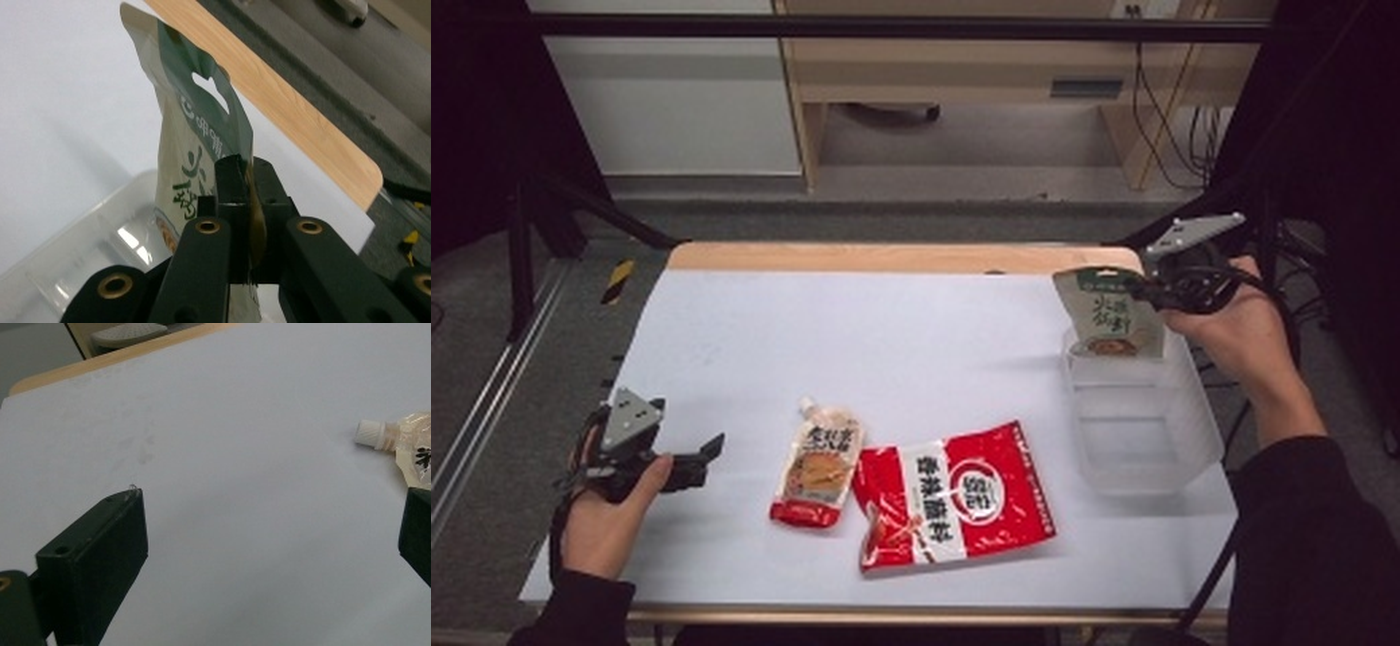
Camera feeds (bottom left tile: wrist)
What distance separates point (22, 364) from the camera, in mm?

roughly 1196 mm

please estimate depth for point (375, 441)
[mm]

roughly 198 mm

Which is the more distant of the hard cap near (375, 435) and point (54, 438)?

point (54, 438)

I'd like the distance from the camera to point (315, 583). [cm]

roughly 15.2 cm

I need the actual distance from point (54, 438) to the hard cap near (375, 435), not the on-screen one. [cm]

roughly 27.0 cm

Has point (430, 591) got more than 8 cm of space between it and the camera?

yes

